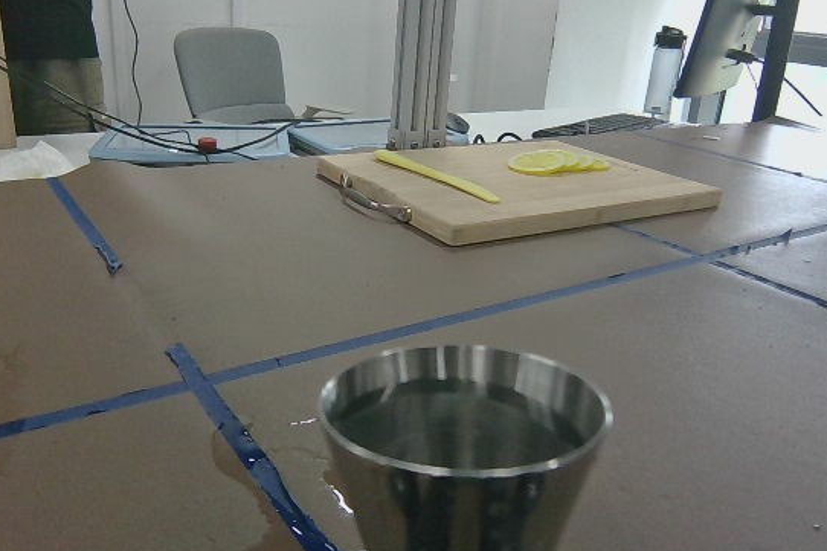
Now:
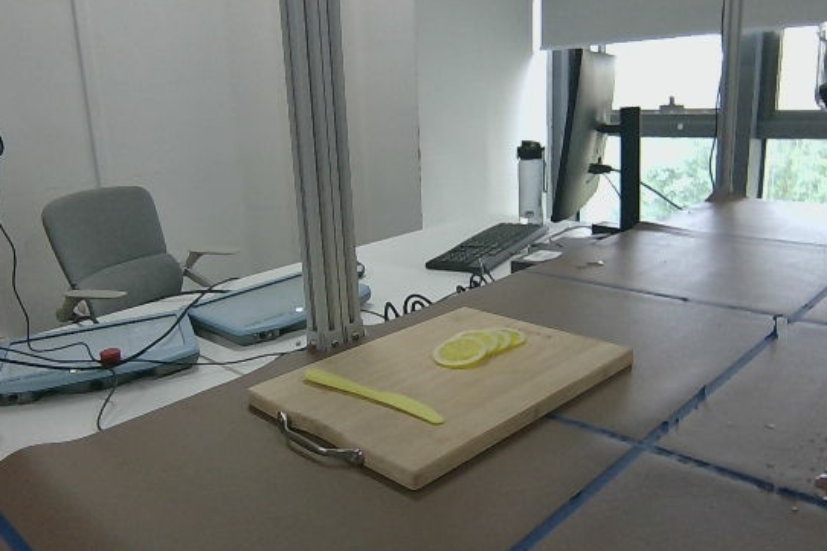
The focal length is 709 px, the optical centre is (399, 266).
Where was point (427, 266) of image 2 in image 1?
[534, 134]
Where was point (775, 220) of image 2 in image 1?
out of view
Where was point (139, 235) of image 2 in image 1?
[262, 79]
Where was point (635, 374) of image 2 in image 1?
[718, 213]
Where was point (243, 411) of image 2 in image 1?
[310, 176]
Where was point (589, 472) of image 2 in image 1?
[637, 265]
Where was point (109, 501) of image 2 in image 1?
[167, 207]
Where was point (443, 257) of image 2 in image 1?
[552, 129]
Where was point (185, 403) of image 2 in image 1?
[258, 163]
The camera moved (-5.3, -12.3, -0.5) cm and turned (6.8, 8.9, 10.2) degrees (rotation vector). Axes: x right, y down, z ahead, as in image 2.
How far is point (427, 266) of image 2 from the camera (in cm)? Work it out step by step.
In image 1: (534, 134)
Lens distortion: small
Without the rotation = (534, 134) rotated by (-6.8, -8.9, -10.2) degrees = (404, 209)
Shift in y = 209 - 266 = -57 px
Pixels from centre = 209 - 266 = -57 px
Depth = (focal length * move down - pixels from centre * move ahead) / shift = (709 * (-12.3) - (-57) * (-0.5)) / (-57) = (-8720.7 - 28.5) / (-57) = -8749.2 / (-57) = 153.5 cm
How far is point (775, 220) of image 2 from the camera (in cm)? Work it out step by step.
In image 1: out of view, so can't triangulate
Depth ≈ 140.1 cm
